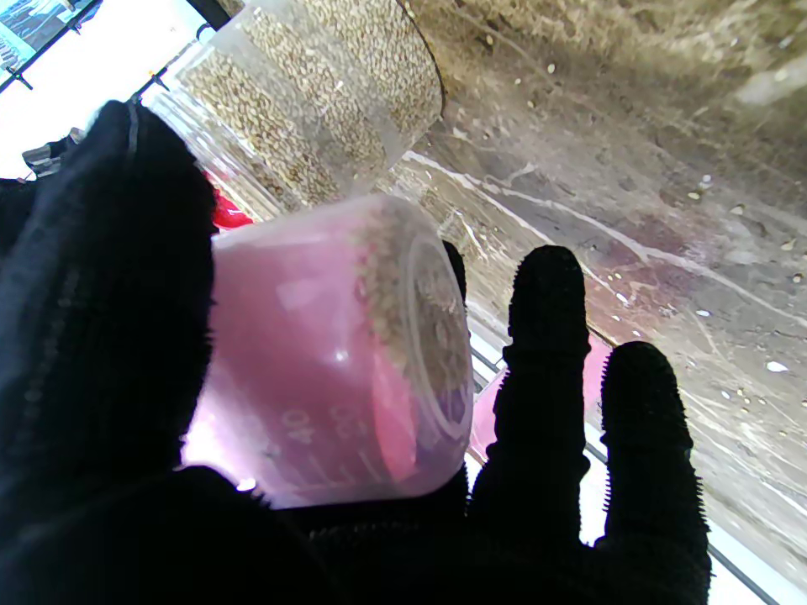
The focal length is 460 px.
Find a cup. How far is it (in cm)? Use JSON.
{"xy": [338, 353], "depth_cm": 8.1}
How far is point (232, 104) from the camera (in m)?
0.150
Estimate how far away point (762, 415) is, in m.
0.206
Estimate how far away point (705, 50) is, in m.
0.098
